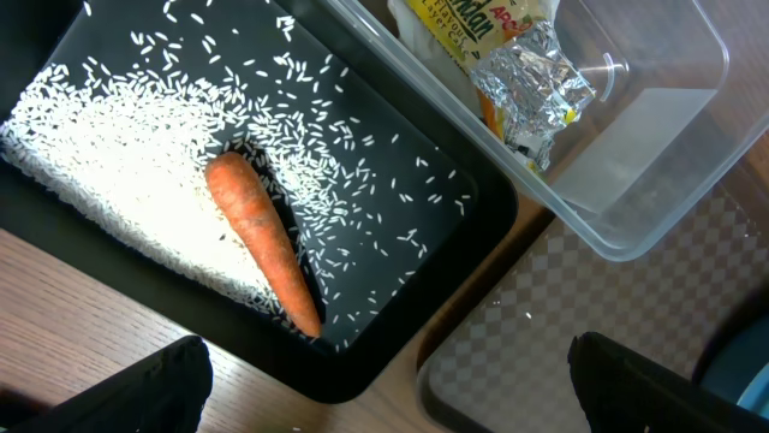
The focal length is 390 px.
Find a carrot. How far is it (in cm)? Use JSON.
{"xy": [238, 193], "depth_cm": 22.0}
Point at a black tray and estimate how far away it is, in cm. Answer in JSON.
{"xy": [329, 374], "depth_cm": 27.7}
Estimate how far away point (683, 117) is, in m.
0.214
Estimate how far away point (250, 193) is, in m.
0.223
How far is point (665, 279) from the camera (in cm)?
31.6
